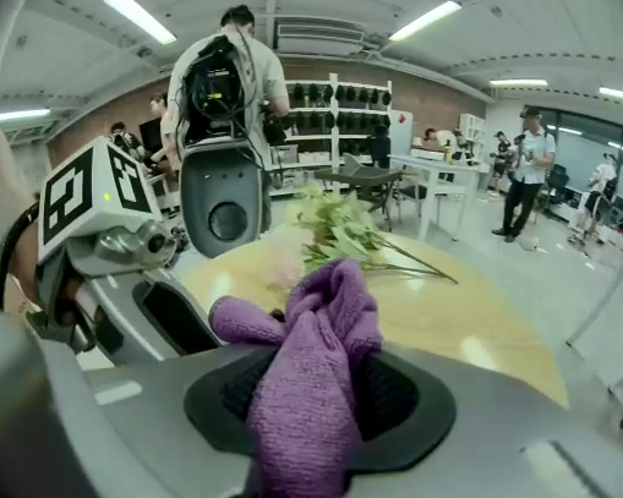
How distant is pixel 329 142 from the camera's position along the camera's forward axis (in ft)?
9.097

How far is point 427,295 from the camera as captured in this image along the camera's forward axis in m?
0.237

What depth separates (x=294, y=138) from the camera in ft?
8.693

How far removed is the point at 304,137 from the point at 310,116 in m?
0.344

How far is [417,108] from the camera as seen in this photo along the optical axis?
9.854 feet

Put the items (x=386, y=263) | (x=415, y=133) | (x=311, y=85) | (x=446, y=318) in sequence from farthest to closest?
(x=415, y=133)
(x=311, y=85)
(x=386, y=263)
(x=446, y=318)

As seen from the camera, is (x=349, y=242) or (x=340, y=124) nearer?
(x=349, y=242)

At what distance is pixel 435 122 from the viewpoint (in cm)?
318.5

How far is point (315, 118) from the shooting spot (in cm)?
252.6

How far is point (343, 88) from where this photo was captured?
90.67 inches

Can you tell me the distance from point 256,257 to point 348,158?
7.272ft

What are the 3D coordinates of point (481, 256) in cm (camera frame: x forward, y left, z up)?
(140.0, -167.6, -8.5)

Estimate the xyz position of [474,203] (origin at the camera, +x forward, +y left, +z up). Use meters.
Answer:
(2.662, -3.043, 0.843)

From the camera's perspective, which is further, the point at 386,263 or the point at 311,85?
the point at 311,85

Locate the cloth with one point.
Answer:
(313, 355)

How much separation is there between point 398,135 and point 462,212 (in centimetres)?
220.5

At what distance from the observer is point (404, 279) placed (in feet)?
0.878

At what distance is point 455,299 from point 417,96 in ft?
15.535
